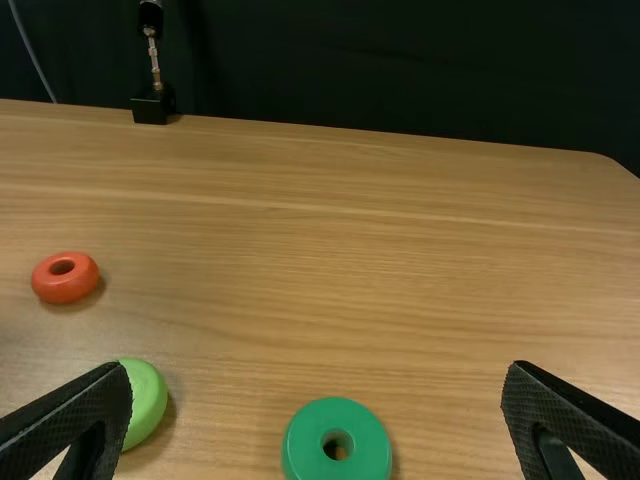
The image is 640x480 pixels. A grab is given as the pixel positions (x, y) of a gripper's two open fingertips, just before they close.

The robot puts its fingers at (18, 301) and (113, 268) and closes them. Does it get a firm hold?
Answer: Yes

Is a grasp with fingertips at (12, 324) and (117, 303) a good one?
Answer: No

